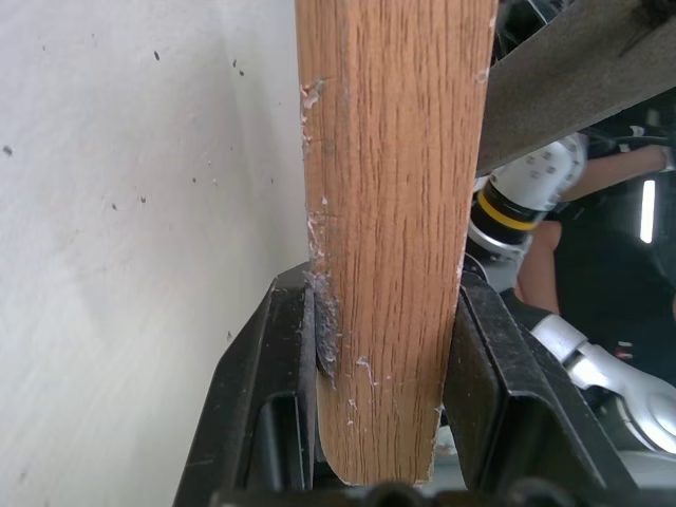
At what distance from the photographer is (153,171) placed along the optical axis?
142 mm

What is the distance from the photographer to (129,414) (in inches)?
5.00

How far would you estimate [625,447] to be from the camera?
0.262 m

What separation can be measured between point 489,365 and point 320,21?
0.058 m

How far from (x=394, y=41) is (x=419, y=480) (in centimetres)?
9.4

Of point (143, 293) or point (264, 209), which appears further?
point (264, 209)

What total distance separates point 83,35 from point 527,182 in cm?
26.2

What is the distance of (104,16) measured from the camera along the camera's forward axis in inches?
4.78

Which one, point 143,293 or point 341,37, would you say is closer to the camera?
point 341,37

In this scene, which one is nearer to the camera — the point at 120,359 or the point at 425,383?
the point at 425,383

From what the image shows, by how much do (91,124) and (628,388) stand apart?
1.101ft

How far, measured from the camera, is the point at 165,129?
5.84 inches

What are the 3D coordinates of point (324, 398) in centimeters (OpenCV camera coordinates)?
(-0.3, 3.1, 8.8)

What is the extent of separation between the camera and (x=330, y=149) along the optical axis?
2.63 inches

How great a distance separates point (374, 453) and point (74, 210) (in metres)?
0.099

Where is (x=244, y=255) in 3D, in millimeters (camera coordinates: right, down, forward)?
(-45, 0, 201)

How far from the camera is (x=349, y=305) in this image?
7.4cm

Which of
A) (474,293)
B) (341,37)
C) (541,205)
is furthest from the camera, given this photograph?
(541,205)

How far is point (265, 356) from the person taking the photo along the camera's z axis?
0.066m

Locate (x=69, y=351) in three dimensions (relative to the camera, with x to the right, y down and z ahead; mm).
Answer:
(-70, 25, 108)

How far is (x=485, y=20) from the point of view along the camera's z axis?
0.198 ft

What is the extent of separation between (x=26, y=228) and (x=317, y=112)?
8.0 cm

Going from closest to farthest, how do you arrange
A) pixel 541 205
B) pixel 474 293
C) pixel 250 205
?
pixel 474 293 < pixel 250 205 < pixel 541 205
